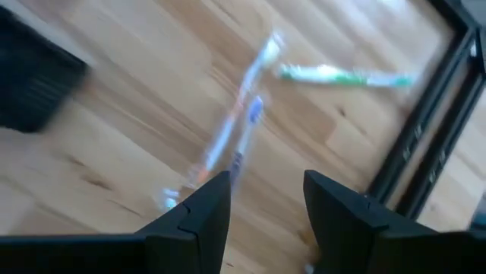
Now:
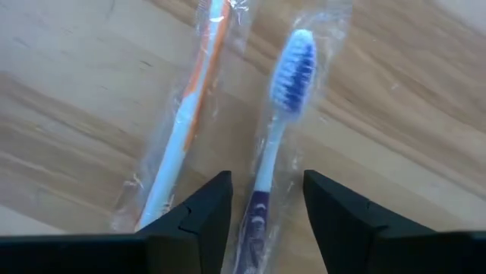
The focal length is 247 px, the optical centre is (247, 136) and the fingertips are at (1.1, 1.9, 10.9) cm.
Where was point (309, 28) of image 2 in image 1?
[260, 98]
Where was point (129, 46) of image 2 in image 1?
[206, 93]
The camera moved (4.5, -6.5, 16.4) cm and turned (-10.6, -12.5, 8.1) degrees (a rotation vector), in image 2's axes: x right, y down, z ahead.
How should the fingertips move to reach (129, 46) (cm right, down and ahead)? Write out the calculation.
In image 1: (206, 93)
Lens distortion: small
Corrected for the turn = (206, 93) rotated by (10.6, 12.5, -8.1) degrees = (250, 48)
Shift in x = 250 − 129 = 121 px
Pixels from centre = 250 − 247 = 3 px
Depth = (focal length × move right − pixels from centre × move ahead) ÷ shift = (247 × 4.5 − 3 × 16.4) ÷ 121 = (1111.5 − 49.2) ÷ 121 = 1062.3 ÷ 121 = 8.8 cm
Right of the camera = (x − centre x) × depth ÷ focal length = (129 − 247) × 8.8 ÷ 247 = -4.2 cm
Down from the camera = (y − centre y) × depth ÷ focal length = (46 − 136) × 8.8 ÷ 247 = -3.2 cm
From the fingertips = (right, down, depth) − fingertips = (-4.2, -3.2, 8.8) − (1.1, 1.9, 10.9) = (-5.3, -5.1, -2.1) cm
Would closing now pinch that exact spot? no
